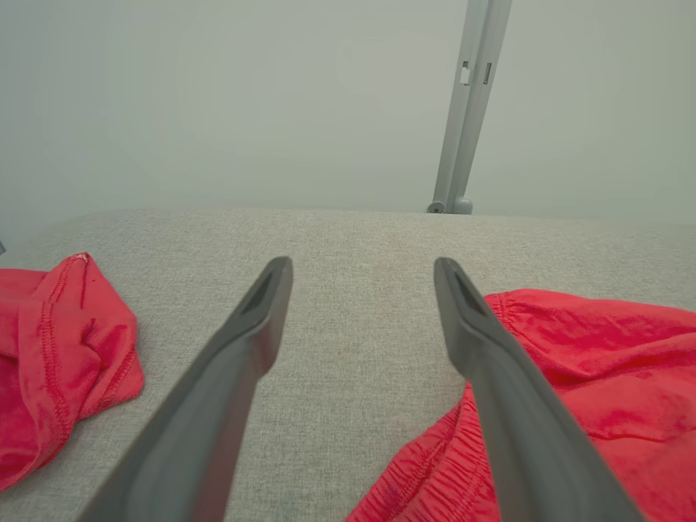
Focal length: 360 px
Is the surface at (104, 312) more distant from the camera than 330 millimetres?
Nope.
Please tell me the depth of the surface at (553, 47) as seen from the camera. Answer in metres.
0.57 metres.
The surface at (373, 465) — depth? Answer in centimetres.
19 centimetres.
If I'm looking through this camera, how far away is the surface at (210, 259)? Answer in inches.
13 inches.
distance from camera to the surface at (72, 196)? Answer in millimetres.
719 millimetres.
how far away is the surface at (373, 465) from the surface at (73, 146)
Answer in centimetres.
78 centimetres.
